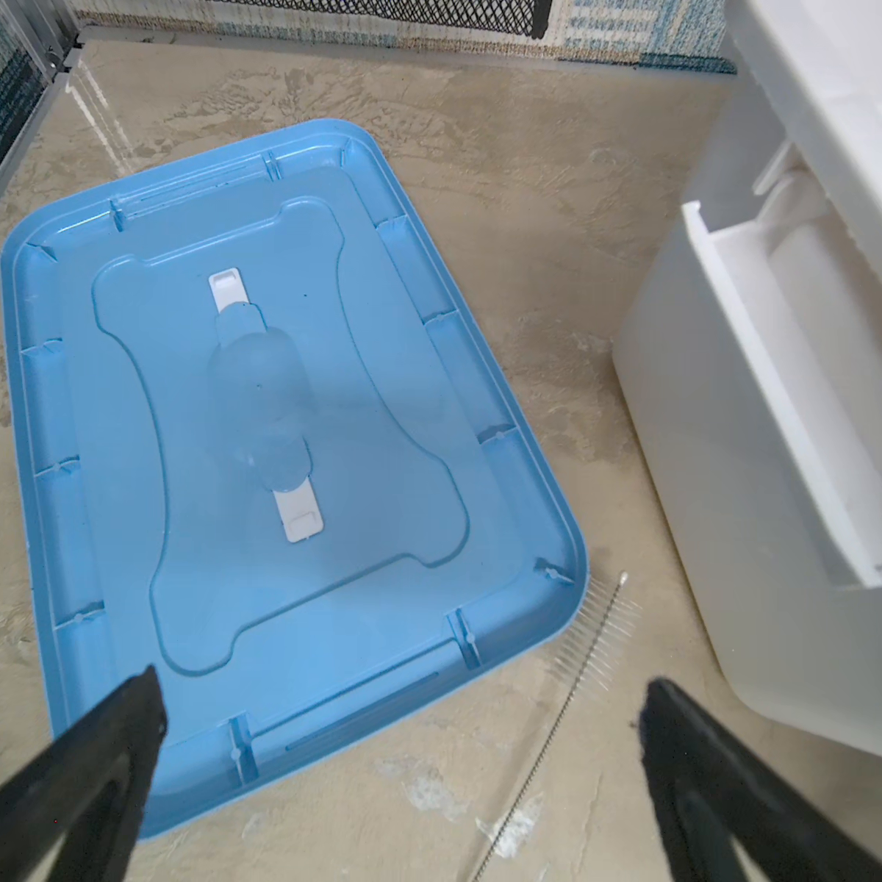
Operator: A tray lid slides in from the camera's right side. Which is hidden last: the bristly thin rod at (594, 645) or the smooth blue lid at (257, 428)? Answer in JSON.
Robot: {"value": "the smooth blue lid"}
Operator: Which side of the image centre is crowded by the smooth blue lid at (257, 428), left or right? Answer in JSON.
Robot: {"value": "left"}
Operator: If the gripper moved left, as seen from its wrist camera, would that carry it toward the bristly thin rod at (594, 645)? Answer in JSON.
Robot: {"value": "no"}
